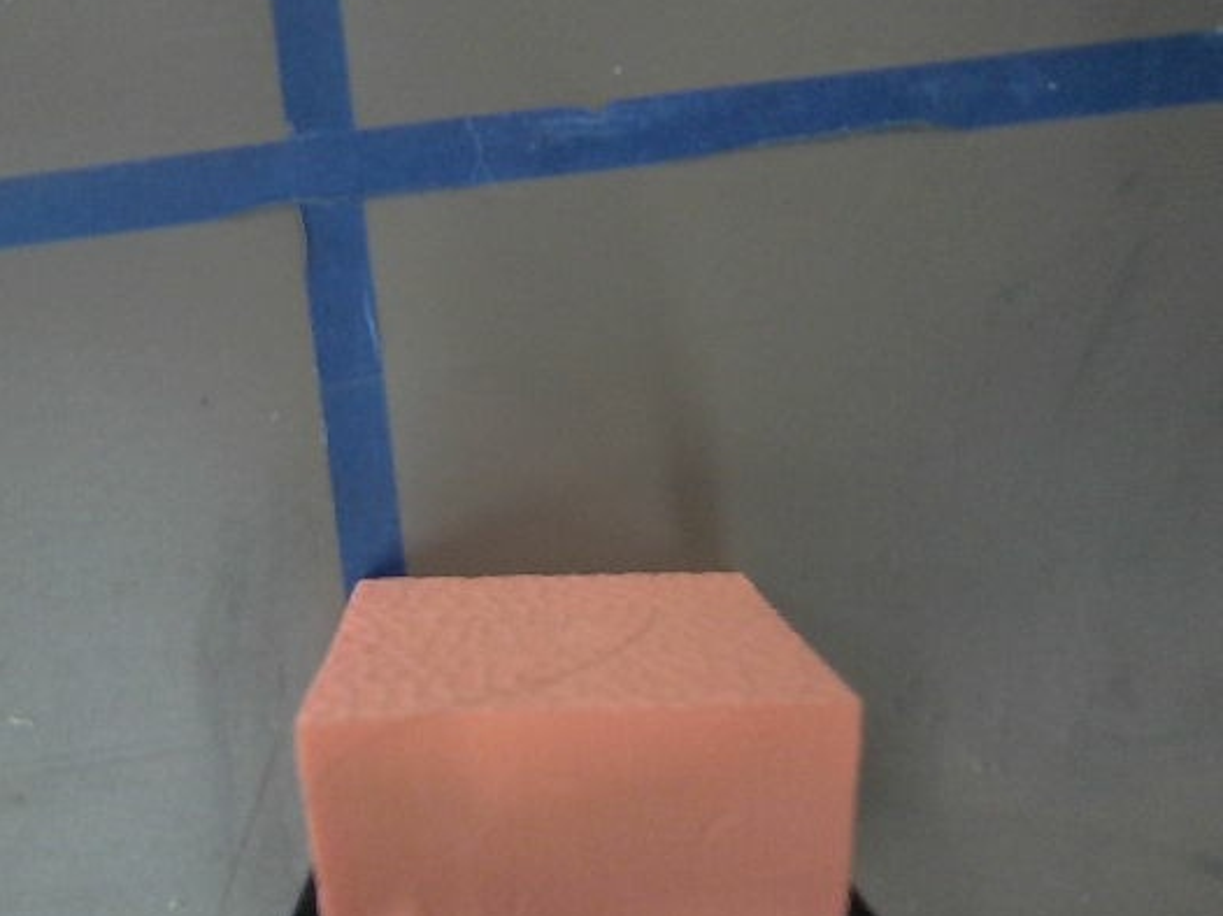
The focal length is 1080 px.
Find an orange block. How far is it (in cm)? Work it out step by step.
Pixel: (580, 784)
Endpoints: (308, 807), (852, 807)
Apparent size = 852 - 308 = 544 px
Real size ≈ 5.5 cm
Distance from the camera = focal length * real size / apparent size = 1080 * 5.5 / 544 = 10.9 cm
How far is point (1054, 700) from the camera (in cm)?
17.0
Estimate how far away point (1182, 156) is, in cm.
15.6
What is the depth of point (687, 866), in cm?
11.0
